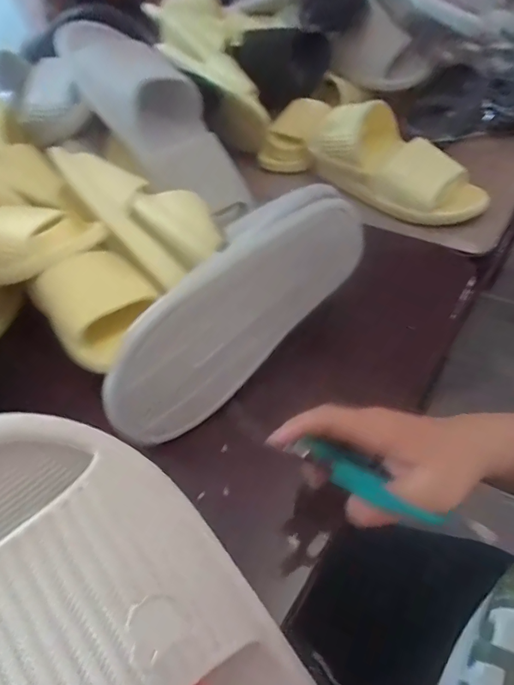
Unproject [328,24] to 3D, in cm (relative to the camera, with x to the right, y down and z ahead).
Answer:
(14.9, -65.9, 86.6)

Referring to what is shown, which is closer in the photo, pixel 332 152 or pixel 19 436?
pixel 19 436

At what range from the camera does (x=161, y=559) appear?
0.558 ft

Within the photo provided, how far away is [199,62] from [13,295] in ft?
1.573

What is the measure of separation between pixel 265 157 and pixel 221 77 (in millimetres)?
135

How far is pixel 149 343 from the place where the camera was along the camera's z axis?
0.332 m

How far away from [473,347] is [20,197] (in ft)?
3.970

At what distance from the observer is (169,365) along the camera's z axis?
345mm

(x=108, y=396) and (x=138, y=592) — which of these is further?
(x=108, y=396)

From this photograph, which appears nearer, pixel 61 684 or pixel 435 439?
pixel 61 684

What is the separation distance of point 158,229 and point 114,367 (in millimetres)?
166

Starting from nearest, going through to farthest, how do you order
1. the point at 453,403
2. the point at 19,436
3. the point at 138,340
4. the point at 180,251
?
the point at 19,436 → the point at 138,340 → the point at 180,251 → the point at 453,403

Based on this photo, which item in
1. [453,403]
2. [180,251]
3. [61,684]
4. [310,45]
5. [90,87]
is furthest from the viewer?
[453,403]

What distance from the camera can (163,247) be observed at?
42.3 centimetres

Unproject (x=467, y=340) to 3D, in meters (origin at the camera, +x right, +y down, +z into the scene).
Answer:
(0.636, -0.006, 1.264)

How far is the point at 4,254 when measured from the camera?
1.333 feet

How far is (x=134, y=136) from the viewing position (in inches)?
19.19

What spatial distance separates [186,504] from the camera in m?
0.204

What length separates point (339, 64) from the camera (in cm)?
71.8

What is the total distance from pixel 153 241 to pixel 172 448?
0.677 ft

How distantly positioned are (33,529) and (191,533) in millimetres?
66

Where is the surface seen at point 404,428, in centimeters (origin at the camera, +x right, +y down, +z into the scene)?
(9.3, 5.5, 26.4)

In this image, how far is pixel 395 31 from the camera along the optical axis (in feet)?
2.451
